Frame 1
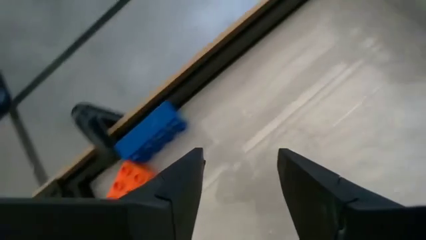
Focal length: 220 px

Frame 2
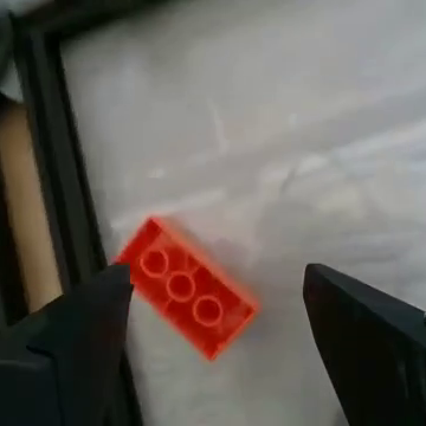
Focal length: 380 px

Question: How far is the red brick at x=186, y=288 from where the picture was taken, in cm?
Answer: 17.2 cm

